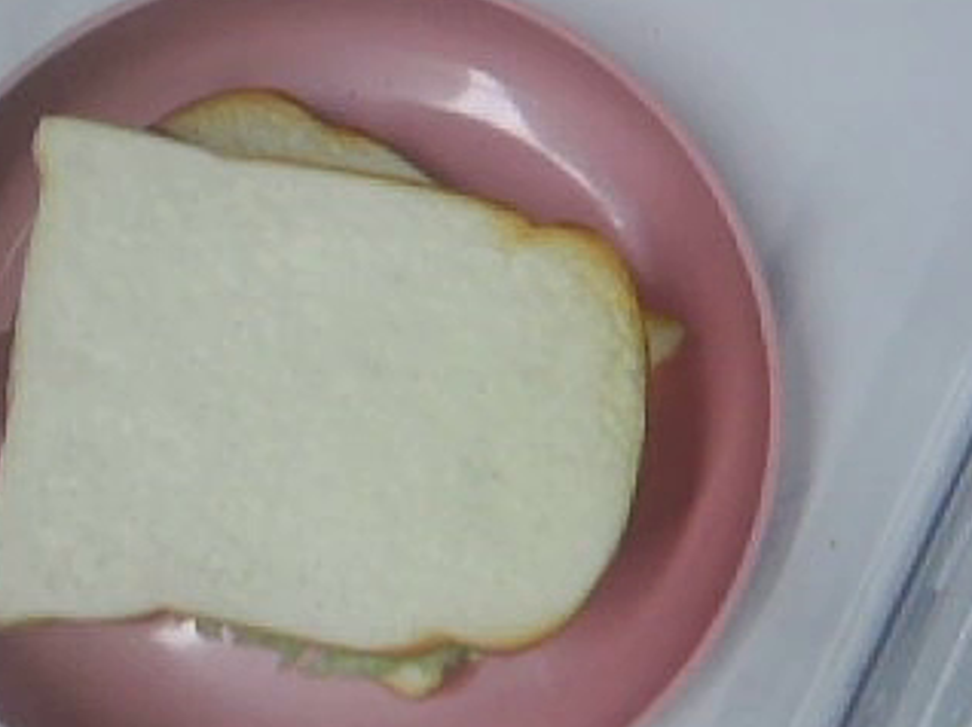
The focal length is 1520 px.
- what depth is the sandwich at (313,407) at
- Approximately 328 millimeters.
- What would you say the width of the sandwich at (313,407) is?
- Approximately 134 millimeters.
